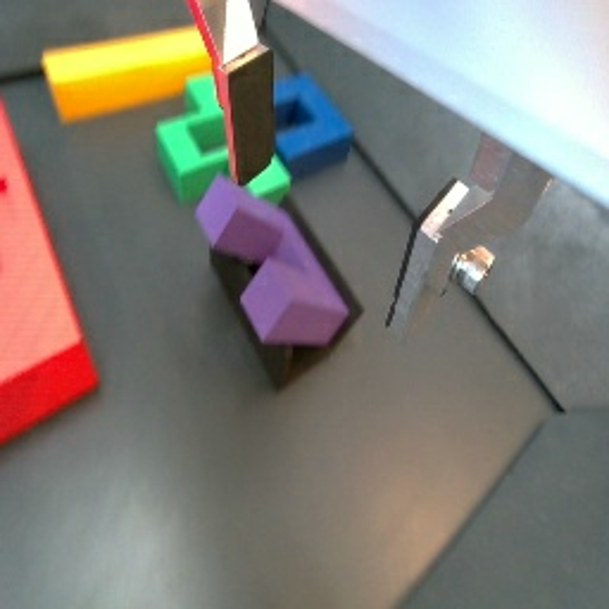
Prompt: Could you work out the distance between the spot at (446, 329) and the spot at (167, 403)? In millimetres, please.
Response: 271 mm

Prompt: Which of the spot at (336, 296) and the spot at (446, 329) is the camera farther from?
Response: the spot at (446, 329)

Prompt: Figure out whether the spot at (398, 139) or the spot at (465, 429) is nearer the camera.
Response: the spot at (465, 429)

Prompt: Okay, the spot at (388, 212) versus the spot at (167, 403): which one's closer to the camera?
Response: the spot at (167, 403)

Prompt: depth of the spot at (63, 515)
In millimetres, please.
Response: 244 mm

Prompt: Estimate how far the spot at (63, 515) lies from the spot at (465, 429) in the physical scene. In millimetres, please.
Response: 318 mm

